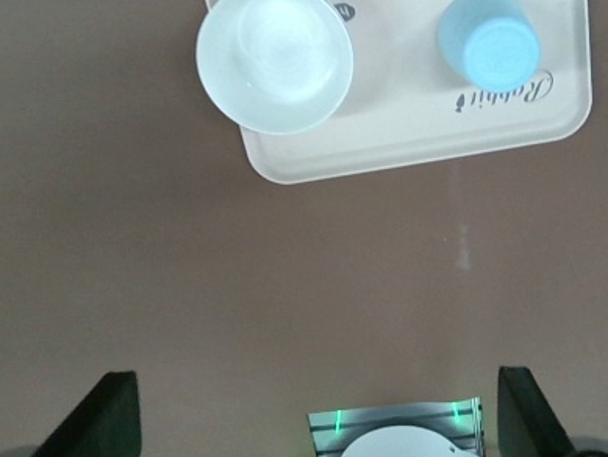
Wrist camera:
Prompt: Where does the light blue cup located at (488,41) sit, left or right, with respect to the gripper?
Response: right

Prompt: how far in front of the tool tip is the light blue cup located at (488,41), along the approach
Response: 273 mm

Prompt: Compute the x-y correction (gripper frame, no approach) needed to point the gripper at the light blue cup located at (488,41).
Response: right by 100 mm, up by 116 mm

